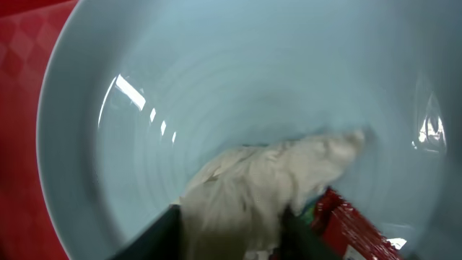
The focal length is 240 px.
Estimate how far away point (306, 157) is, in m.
0.093
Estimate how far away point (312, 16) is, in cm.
8.7
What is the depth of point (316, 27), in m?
0.088
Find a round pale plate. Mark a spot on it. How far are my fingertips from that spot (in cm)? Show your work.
Where the fingertips would meet: pixel (228, 215), depth ≈ 9.5 cm
Round pale plate: pixel (185, 79), depth ≈ 10.4 cm
Ahead = object depth - fingertip depth = 10.4 - 9.5 = 0.9 cm
Right of the fingertips ≈ -1.9 cm
Down from the fingertips ≈ -5.7 cm
Straight-line distance = sqrt(ahead^2 + right^2 + down^2) = sqrt(0.9^2 + (-1.9)^2 + (-5.7)^2) = 6.1 cm
